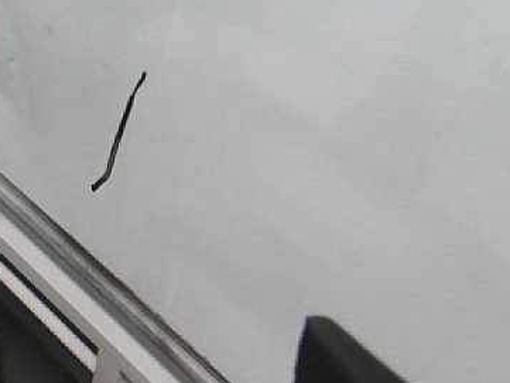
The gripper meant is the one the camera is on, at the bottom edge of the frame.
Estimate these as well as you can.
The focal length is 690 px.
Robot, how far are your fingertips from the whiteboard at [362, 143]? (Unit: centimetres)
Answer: 14.1 centimetres in a straight line.
